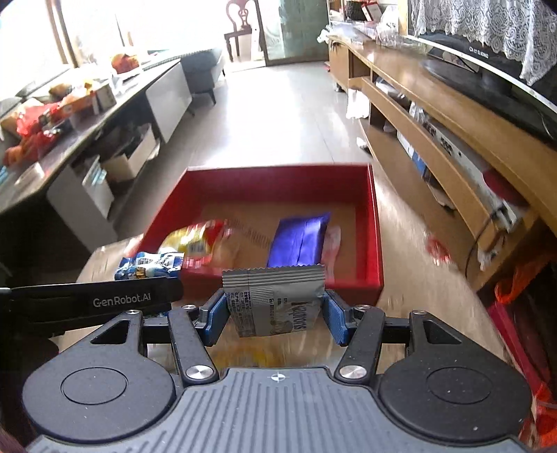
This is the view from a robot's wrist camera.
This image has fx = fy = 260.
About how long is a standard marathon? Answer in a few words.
About 42.2 kilometres
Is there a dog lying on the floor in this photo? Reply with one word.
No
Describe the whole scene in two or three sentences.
A black gripper holds a silvery packet in front of an open red box with several colourful packets inside. The box sits on a light-coloured surface in a room with a pale floor. There is a cluttered counter on the left and a long wooden unit with a dark screen on the right.
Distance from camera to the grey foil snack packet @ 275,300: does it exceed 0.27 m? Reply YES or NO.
NO
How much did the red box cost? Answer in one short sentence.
I can't tell the price of the red box from a photo.
